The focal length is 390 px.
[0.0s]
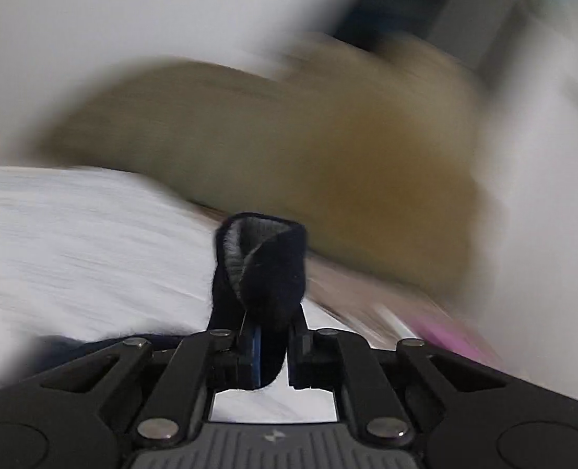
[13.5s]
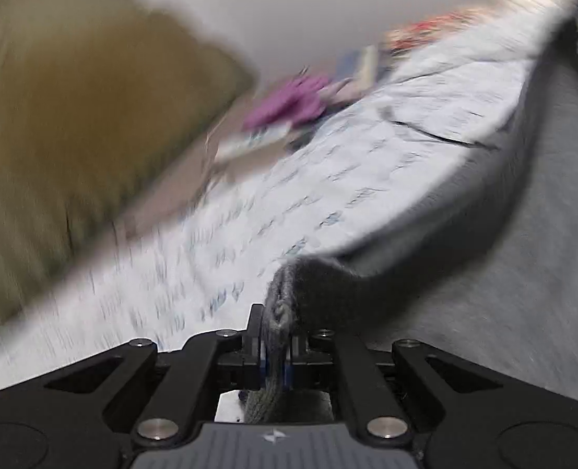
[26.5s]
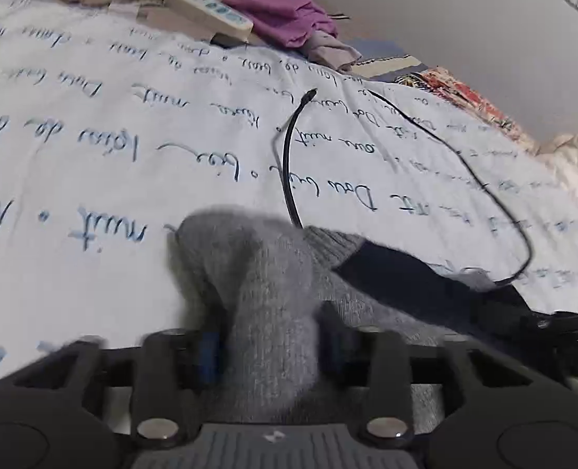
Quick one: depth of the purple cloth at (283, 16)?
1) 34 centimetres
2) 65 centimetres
2) 65 centimetres
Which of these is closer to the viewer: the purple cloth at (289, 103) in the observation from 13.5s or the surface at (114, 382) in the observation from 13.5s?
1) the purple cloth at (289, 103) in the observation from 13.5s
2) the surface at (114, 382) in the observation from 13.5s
2) the surface at (114, 382) in the observation from 13.5s
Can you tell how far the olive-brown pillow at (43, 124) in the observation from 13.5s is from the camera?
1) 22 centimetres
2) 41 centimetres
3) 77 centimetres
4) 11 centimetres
3) 77 centimetres
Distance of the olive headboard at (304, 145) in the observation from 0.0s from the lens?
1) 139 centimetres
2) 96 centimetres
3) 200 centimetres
2) 96 centimetres
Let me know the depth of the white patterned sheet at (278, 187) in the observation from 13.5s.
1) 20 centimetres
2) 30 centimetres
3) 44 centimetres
3) 44 centimetres
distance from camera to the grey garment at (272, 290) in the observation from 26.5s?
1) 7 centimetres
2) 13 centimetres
2) 13 centimetres
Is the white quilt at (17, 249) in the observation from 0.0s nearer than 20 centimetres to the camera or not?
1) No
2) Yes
1) No
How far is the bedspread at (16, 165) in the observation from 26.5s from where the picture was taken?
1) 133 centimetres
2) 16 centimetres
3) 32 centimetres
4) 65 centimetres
2) 16 centimetres
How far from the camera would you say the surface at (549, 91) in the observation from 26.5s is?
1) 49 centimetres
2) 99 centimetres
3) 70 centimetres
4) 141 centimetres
4) 141 centimetres
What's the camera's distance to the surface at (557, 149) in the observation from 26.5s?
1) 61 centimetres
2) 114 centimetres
1) 61 centimetres
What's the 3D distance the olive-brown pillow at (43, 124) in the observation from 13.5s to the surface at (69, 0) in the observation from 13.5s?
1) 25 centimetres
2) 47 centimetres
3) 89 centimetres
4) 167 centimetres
2) 47 centimetres
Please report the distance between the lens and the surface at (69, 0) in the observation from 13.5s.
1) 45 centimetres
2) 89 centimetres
2) 89 centimetres
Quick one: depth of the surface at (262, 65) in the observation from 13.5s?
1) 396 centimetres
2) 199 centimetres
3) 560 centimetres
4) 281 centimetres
2) 199 centimetres
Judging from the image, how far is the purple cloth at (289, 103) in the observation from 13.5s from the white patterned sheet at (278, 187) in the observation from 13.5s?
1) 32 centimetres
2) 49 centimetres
2) 49 centimetres
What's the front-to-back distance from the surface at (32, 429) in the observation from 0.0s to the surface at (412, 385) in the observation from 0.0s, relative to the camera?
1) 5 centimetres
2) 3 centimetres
2) 3 centimetres
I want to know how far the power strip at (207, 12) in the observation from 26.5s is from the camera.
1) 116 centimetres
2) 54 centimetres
2) 54 centimetres
